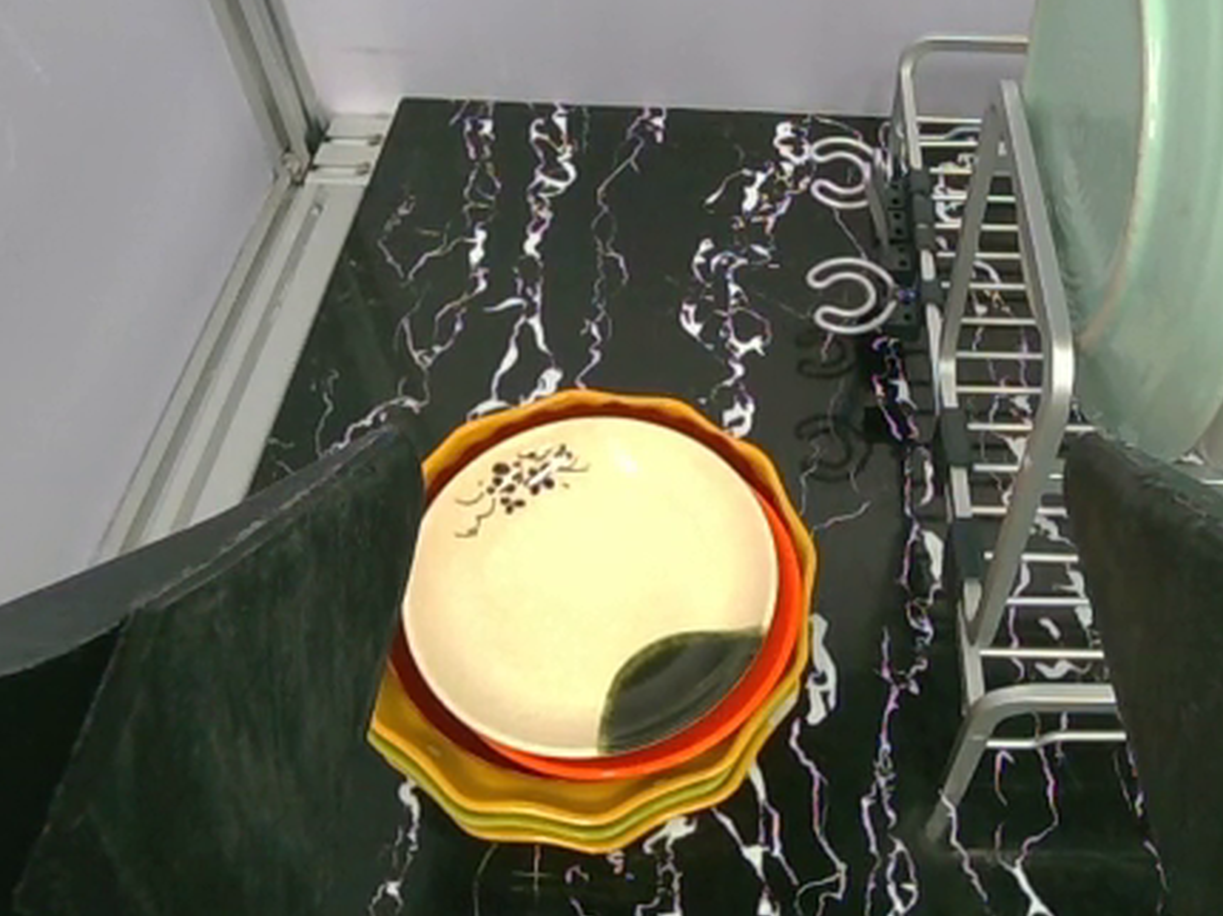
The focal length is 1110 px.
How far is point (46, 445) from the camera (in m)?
0.53
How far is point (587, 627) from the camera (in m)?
0.45
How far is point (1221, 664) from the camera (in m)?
0.10
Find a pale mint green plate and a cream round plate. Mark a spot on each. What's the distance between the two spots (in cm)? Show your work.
Pale mint green plate: at (1170, 12), depth ≈ 26.2 cm
Cream round plate: at (587, 604), depth ≈ 45.9 cm
Gap across the image ≈ 25.5 cm
Depth gap = 45.9 - 26.2 = 19.7 cm
Straight-line distance = sqrt(gap across the image^2 + depth gap^2) = sqrt(25.5^2 + 19.7^2) = 32.2 cm
